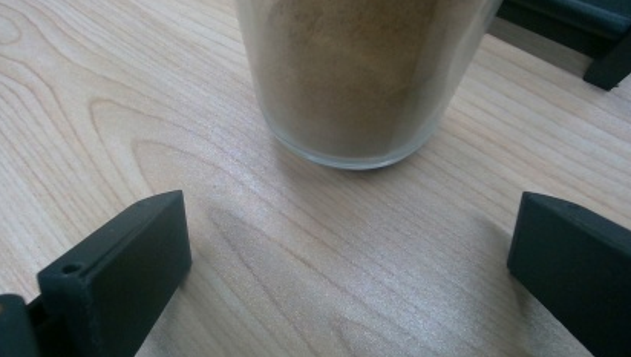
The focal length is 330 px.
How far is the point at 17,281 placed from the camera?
0.065m

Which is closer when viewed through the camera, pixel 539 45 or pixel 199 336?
pixel 199 336

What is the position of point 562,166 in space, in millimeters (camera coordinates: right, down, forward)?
(57, -3, 76)

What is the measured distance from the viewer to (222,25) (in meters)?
0.100

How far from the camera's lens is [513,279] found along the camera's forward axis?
6.4 cm

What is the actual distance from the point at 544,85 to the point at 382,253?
0.064 meters

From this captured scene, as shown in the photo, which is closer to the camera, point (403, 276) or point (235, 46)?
point (403, 276)

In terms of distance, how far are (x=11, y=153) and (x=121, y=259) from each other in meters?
0.065

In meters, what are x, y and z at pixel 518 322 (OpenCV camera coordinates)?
(0.037, 0.027, 0.060)

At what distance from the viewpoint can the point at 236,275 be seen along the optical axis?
65mm

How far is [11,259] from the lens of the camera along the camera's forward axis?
0.221 feet

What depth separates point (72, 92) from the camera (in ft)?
0.288

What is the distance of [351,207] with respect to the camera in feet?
0.235

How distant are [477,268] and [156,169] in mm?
72

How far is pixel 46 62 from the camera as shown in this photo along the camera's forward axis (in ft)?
0.307

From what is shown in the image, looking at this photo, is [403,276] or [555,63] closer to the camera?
[403,276]

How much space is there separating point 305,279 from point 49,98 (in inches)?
3.22

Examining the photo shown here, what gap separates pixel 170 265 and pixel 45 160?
5.2 centimetres

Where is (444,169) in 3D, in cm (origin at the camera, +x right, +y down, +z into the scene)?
(3.0, -0.2, 7.6)

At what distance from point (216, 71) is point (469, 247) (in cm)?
7.6

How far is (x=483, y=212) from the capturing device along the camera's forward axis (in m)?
0.071
